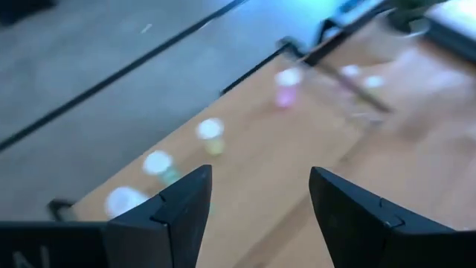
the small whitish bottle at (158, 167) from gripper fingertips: 0.194 m
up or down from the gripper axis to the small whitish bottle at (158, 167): down
